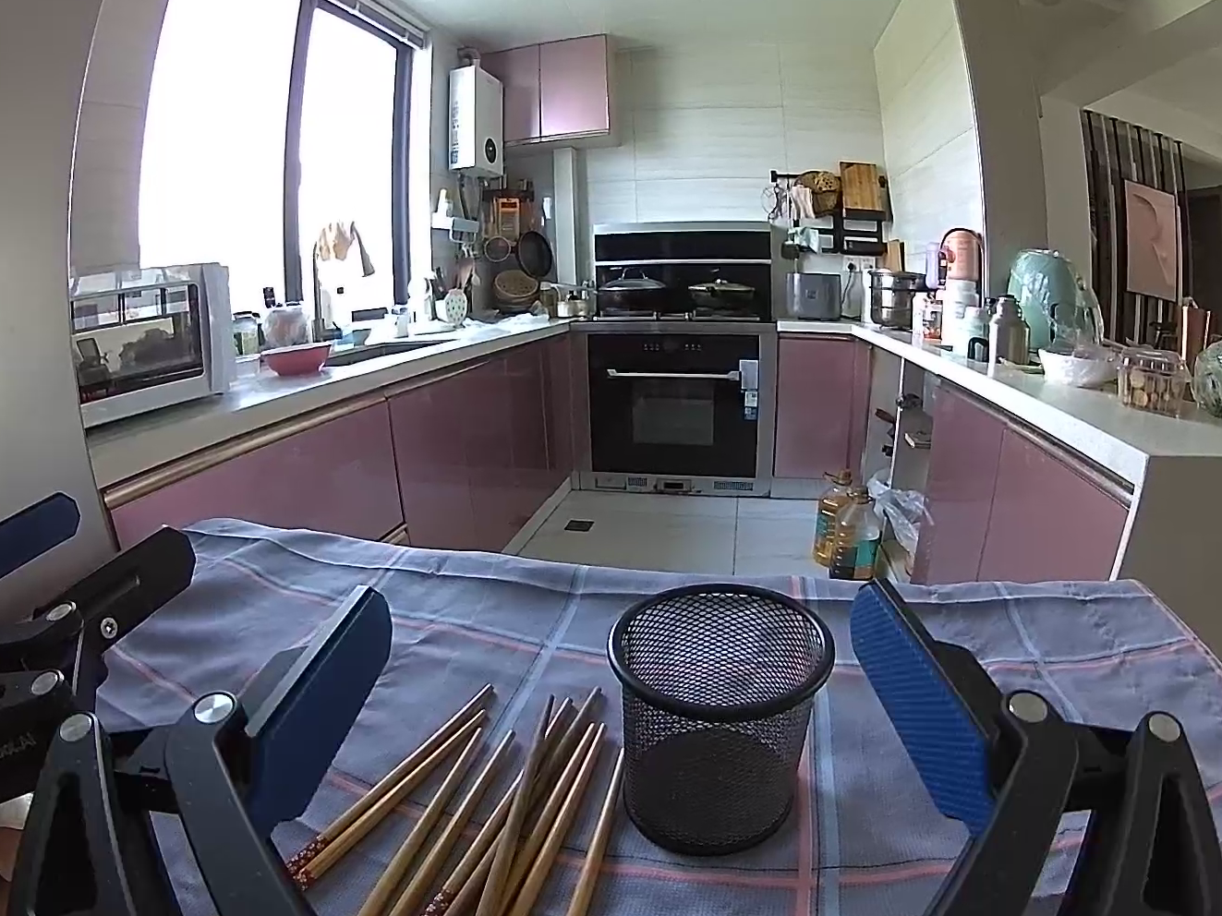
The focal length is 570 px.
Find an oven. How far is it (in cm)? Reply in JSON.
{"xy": [678, 396], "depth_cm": 246.0}
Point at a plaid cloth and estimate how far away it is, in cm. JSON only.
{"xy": [734, 909], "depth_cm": 16.3}
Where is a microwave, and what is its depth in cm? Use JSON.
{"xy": [150, 333], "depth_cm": 70.6}
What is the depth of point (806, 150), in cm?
255.1
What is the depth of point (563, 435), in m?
2.592
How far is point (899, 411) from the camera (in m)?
1.615
